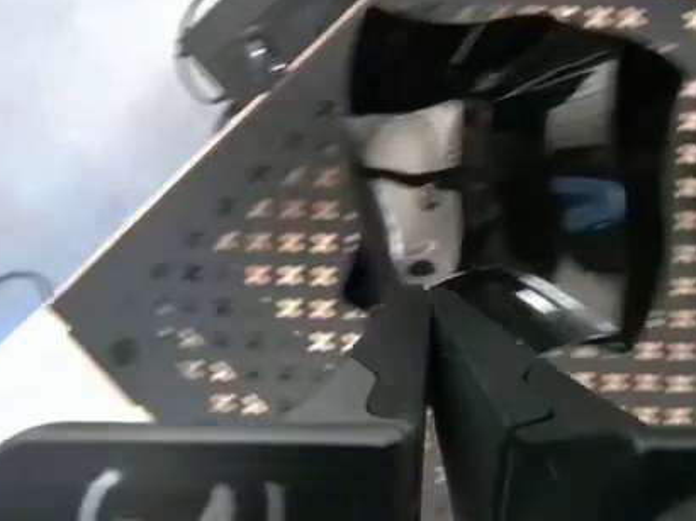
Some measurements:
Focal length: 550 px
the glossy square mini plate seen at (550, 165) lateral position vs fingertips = 0.041 m right
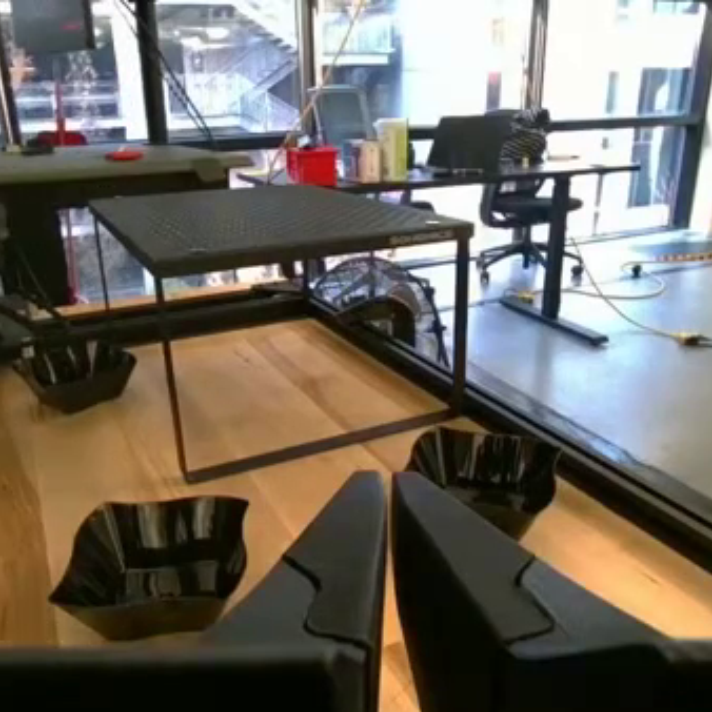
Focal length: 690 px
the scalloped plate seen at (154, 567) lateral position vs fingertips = 0.102 m left
